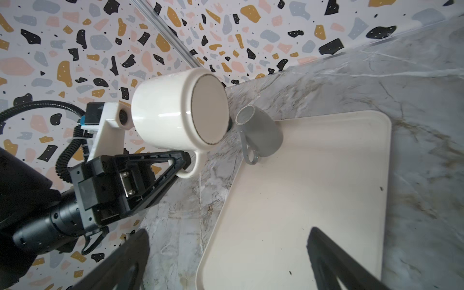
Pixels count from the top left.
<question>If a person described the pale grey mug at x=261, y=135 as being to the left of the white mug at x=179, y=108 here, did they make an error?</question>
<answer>yes</answer>
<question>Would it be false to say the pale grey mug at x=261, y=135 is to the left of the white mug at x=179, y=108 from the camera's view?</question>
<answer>yes</answer>
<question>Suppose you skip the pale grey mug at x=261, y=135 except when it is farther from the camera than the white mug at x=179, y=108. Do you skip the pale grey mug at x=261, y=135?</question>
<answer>no</answer>
